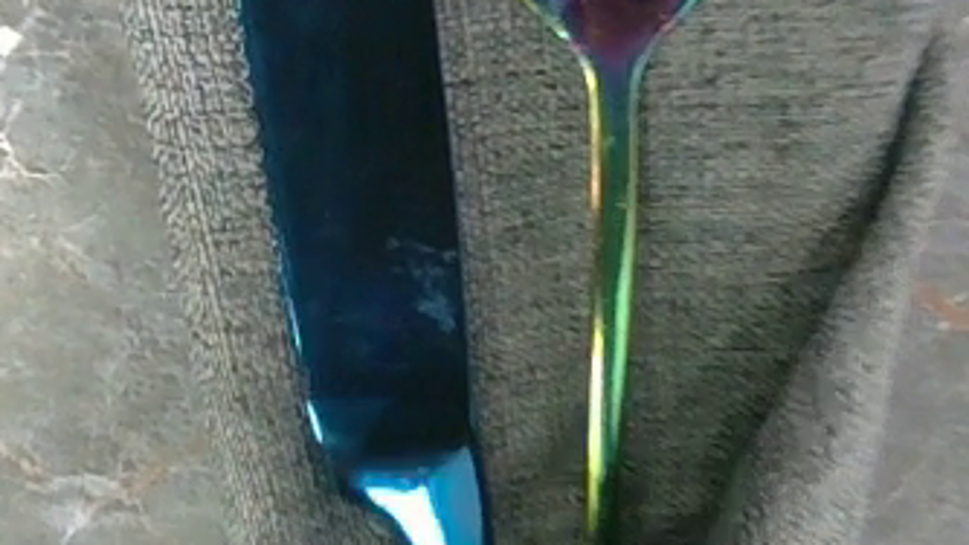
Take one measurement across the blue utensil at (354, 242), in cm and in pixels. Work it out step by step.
True size: about 1.9 cm
Edge pixels: (281, 251), (457, 230)
Size in the image = sqrt((457 - 281)^2 + (251 - 230)^2) = 177 px
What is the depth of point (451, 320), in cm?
13.9
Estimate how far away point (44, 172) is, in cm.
13.9
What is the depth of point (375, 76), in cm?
12.4
